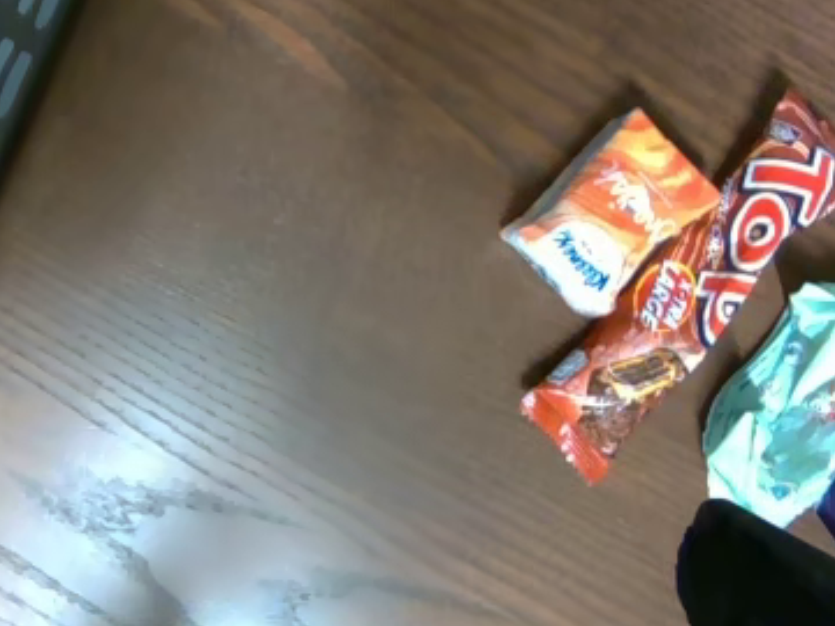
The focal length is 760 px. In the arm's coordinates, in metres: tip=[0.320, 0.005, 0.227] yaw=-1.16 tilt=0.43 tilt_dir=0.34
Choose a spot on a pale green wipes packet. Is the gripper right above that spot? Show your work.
Pale green wipes packet: at (803, 402)
Spot straight below the gripper: (293, 337)
Offset right in the picture ≈ 0.209 m
Offset up in the picture ≈ -0.020 m
Picture right, in the arm's axes = (cos(yaw), sin(yaw)) = (cos(-1.16), sin(-1.16)) = (0.399, -0.917)
Picture up, in the arm's axes = (-sin(yaw), cos(yaw)) = (0.917, 0.399)
Move = offset right · picture right + offset up · picture up = 0.209 · (0.399, -0.917) + (-0.020) · (0.917, 0.399) = (0.065, -0.200) m
Target = tip + move = (0.320, 0.005) + (0.065, -0.200) = (0.385, -0.195) m
Distance to move = √(0.065² + (-0.200)²) = 0.210 m
Lined up (within 0.02 m)? 0.210 ≥ 0.02, so no
